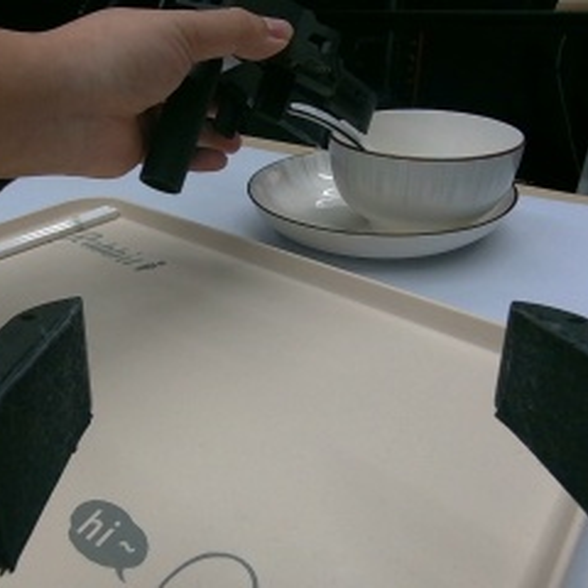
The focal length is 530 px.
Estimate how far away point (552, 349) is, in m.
0.09
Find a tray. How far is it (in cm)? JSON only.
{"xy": [300, 459], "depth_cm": 19.7}
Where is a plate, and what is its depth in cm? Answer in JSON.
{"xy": [292, 189], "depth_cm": 43.2}
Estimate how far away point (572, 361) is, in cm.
8.3
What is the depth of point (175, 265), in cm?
34.1
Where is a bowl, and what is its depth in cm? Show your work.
Pixel: (429, 177)
Endpoints: (331, 170), (515, 170)
Span in the image = 515 - 331 = 184 px
Real span: about 10.9 cm
Distance from the camera = focal length * real span / span in the image = 530 * 10.9 / 184 = 31.4 cm
